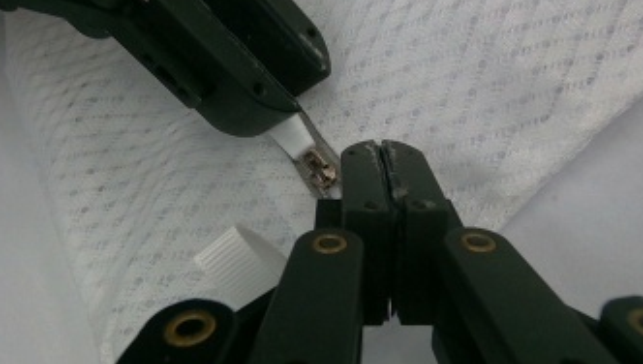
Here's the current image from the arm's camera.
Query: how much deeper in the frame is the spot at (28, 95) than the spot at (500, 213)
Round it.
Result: 6 cm.
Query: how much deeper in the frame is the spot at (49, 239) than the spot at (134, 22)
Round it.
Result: 5 cm.
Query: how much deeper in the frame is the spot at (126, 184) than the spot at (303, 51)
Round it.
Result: 3 cm.
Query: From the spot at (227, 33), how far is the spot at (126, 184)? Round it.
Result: 7 cm.
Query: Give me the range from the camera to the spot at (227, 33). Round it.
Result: 10 cm.
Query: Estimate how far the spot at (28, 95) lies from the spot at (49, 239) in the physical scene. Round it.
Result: 6 cm.
